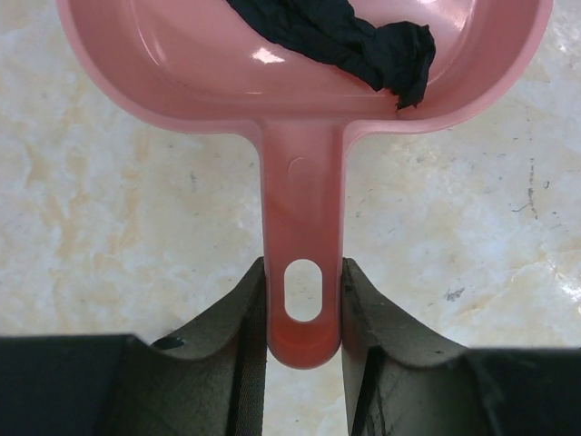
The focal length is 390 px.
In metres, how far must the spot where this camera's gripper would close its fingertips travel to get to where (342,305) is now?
0.033

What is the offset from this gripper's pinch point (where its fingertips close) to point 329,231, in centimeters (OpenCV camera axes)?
(0.7, -1.5, -2.2)

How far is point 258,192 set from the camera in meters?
0.208

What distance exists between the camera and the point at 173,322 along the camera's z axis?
10.04 inches

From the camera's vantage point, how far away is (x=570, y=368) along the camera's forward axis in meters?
0.031

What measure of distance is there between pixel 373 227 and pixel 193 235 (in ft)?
0.331

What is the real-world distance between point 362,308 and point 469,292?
14.3 centimetres

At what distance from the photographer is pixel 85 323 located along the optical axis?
267 mm

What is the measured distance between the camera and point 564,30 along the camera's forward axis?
0.157 meters

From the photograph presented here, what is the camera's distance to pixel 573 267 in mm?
197

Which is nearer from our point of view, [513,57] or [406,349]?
[406,349]

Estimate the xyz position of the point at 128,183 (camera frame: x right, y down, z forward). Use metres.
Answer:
(-0.089, -0.019, 0.219)

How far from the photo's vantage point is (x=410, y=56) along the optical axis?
130 millimetres

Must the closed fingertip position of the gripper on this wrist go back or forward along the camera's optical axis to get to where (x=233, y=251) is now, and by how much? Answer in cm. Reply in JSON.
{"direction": "forward", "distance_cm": 7.7}

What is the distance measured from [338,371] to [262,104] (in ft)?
0.598

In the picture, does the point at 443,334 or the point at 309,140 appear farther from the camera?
the point at 443,334

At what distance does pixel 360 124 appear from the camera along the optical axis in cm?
11.6

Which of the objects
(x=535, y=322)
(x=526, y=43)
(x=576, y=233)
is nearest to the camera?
(x=526, y=43)

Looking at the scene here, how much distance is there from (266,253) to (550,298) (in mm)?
171

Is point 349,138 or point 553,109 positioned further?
point 553,109

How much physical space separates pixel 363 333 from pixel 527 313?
0.585 feet

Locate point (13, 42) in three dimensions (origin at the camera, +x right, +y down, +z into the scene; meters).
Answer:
(-0.136, -0.086, 0.197)

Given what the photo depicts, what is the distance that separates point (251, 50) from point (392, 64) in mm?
51

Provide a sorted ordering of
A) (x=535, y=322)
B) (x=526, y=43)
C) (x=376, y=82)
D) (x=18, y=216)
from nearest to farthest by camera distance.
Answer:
1. (x=526, y=43)
2. (x=376, y=82)
3. (x=535, y=322)
4. (x=18, y=216)

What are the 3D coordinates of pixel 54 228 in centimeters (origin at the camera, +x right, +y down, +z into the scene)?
(-14.1, 0.6, 23.9)

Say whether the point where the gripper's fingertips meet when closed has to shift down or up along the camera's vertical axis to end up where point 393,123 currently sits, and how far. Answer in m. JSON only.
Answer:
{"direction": "up", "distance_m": 0.047}

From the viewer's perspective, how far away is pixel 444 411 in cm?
4.2
